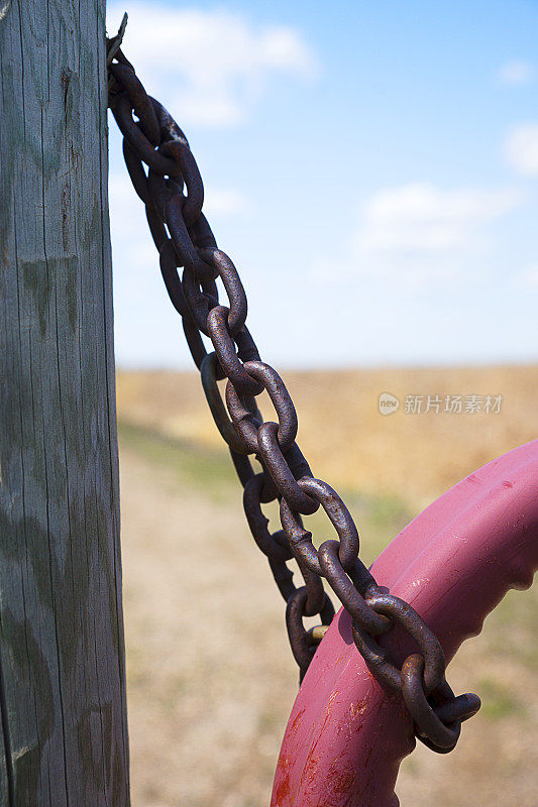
**Exceeds 1.3 centimeters in width: the metal chain at pixel (258, 435)?**
yep

**How far away from the viewer does the metal chain at pixel (258, 435) sit? Report lengths in cm. Number only.**
44.2

